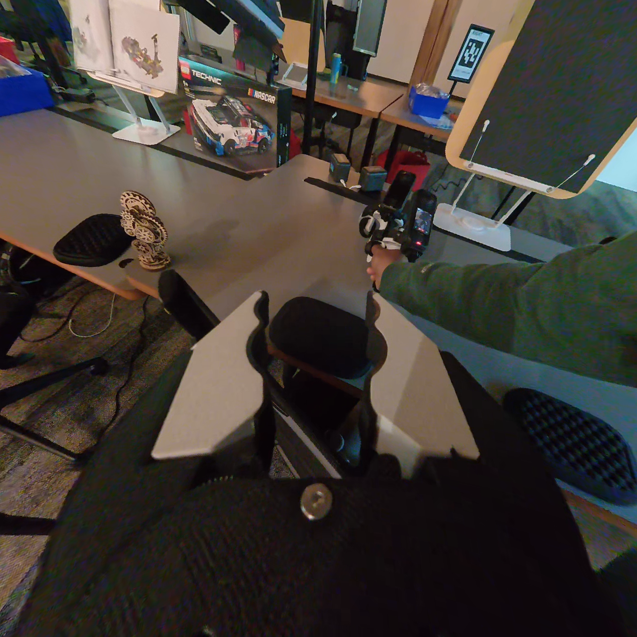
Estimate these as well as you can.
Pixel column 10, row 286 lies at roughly 129 centimeters from the camera.
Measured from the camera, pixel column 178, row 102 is 327 centimeters away.
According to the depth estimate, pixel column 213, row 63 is 81 centimeters from the camera.
